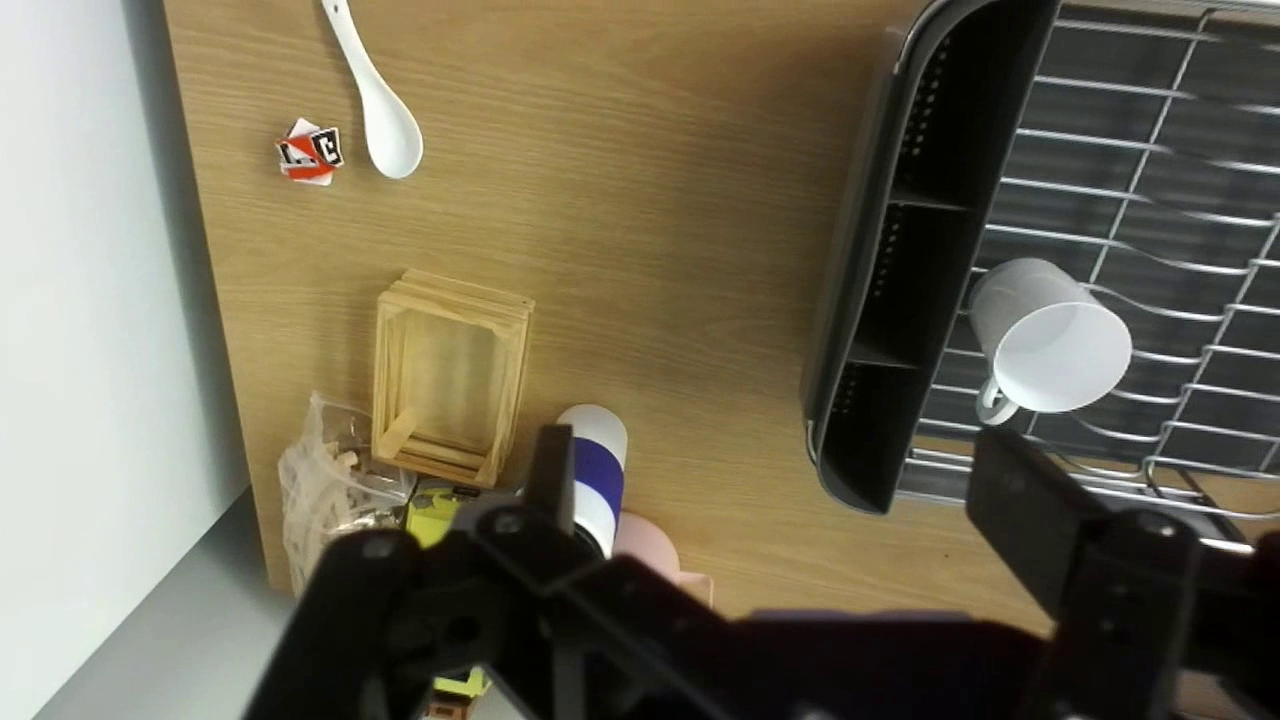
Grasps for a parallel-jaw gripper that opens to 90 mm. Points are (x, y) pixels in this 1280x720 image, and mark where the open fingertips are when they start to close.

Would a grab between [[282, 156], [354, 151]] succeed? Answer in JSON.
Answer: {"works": true}

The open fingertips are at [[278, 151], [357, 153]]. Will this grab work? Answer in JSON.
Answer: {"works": true}

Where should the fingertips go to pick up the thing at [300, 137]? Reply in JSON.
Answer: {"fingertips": [[291, 105], [340, 192]]}

